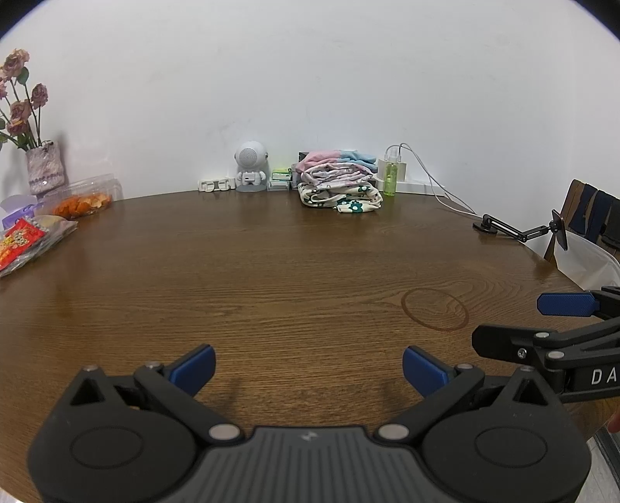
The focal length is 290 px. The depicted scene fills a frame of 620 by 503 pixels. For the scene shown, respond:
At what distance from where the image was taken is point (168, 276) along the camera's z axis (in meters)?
0.330

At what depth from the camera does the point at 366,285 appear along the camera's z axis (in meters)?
0.324

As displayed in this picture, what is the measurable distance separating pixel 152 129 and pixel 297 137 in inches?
16.40

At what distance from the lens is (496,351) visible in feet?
0.420

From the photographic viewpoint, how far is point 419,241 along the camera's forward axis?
0.447m

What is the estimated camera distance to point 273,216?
531 millimetres

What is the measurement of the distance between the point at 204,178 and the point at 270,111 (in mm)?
261

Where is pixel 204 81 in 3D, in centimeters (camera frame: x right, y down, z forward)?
(-28.0, -52.8, 59.0)

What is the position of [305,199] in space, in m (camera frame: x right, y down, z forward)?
(-0.009, -0.160, 0.558)

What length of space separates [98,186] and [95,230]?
0.293 m

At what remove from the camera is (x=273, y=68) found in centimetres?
59.8

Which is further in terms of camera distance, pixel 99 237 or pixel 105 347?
pixel 99 237

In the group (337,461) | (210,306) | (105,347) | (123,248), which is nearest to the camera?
(337,461)

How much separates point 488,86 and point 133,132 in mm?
1092

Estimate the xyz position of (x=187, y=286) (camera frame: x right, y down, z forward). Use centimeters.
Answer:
(-14.2, 0.8, 31.2)

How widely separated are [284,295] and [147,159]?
67.7cm

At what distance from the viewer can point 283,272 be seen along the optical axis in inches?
13.60

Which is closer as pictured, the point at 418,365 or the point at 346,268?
the point at 418,365

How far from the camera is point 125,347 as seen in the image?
21.9 cm

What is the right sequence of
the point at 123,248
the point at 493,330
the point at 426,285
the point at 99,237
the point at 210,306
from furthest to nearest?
1. the point at 99,237
2. the point at 123,248
3. the point at 426,285
4. the point at 210,306
5. the point at 493,330

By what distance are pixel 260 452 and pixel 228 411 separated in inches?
5.73

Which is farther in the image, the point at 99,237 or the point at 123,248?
the point at 99,237

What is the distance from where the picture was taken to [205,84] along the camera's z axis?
596 millimetres
